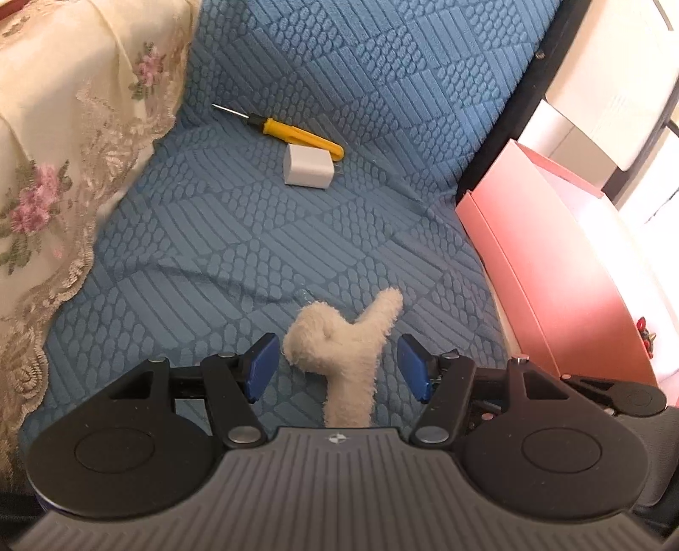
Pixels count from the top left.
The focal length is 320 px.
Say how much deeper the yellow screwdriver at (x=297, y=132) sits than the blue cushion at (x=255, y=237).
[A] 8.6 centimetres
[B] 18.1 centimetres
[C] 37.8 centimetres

A

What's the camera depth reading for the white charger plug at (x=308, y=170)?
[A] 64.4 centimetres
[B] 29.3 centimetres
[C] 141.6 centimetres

B

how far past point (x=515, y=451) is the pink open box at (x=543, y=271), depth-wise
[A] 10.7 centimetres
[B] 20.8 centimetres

B

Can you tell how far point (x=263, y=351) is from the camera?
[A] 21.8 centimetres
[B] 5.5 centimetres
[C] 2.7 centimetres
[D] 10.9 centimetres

D

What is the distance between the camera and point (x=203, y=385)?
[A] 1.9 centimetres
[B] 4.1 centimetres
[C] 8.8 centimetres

C

